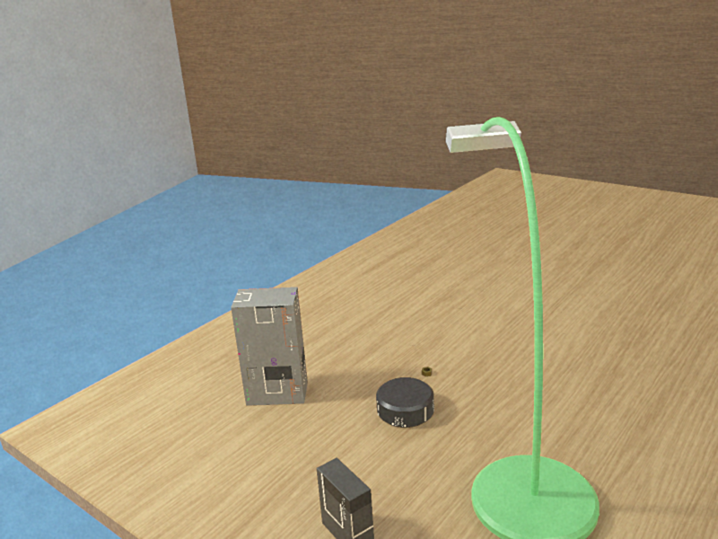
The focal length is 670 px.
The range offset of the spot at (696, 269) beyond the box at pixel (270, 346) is 390 mm.
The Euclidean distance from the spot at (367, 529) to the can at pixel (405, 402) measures 240 mm.
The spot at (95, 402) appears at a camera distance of 1070 mm.
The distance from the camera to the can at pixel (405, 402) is 965 mm.
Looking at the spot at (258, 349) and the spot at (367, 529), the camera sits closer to the spot at (367, 529).
